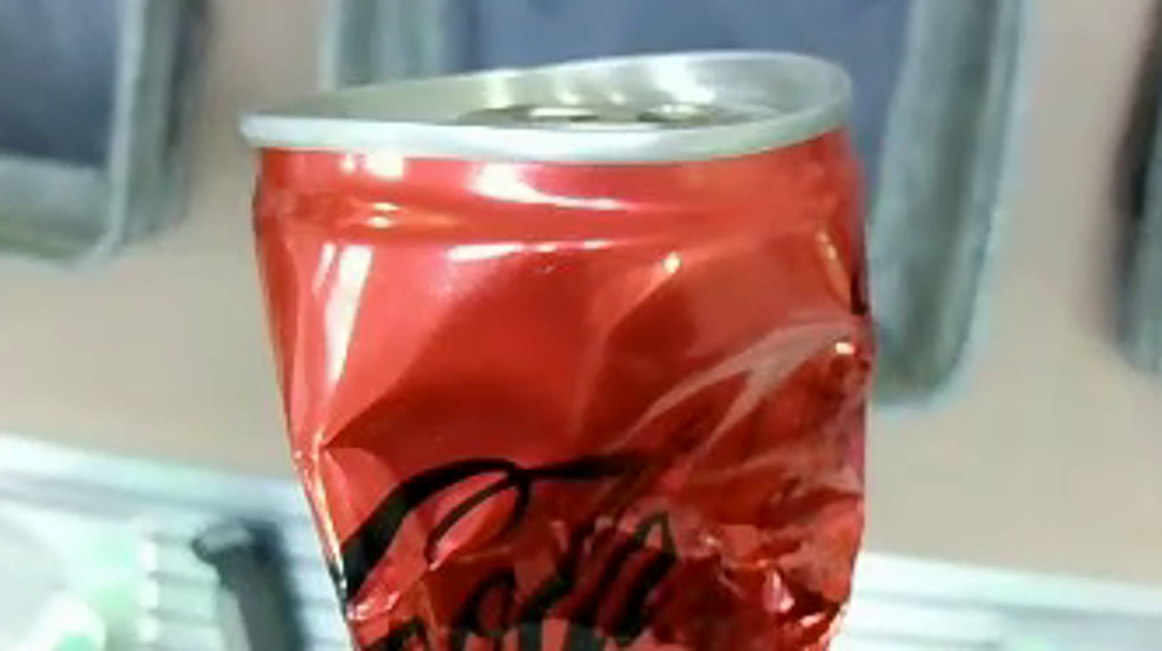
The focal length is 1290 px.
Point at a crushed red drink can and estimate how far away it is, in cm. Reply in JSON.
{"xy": [572, 327], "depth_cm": 9.8}
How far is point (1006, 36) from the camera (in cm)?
49.0
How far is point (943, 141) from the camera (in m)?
0.554
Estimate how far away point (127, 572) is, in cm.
84.1
